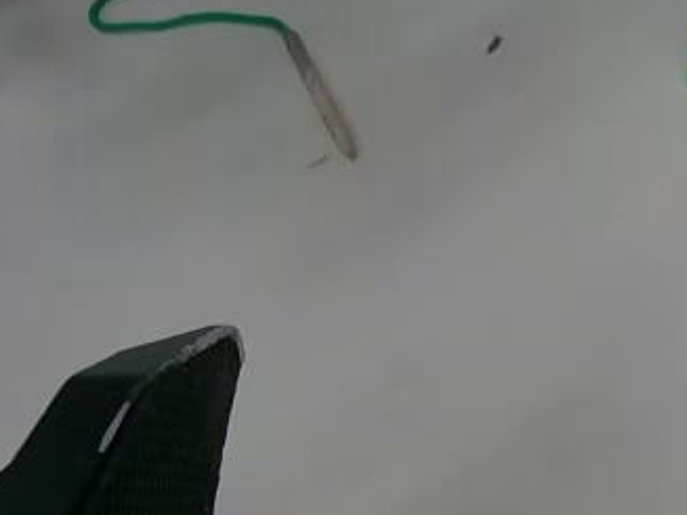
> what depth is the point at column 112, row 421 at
roughly 7.0 cm
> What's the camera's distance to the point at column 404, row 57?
roughly 24.0 cm
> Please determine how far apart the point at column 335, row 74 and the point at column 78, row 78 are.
roughly 8.2 cm
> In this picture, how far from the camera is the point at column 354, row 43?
roughly 24.8 cm
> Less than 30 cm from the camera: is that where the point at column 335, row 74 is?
yep
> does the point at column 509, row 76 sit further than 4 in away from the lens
yep
